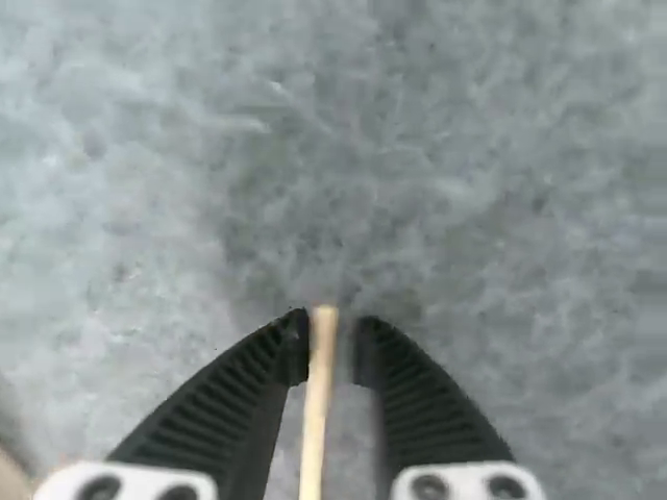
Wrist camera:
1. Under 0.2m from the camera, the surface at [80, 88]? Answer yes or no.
yes
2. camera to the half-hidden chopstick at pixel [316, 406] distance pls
~0.129m
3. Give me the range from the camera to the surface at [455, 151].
~0.110m
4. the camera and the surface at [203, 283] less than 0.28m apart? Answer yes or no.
yes
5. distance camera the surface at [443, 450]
~0.083m
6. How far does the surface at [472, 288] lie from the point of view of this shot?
~0.116m
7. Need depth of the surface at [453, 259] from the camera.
~0.115m
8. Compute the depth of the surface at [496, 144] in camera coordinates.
~0.109m
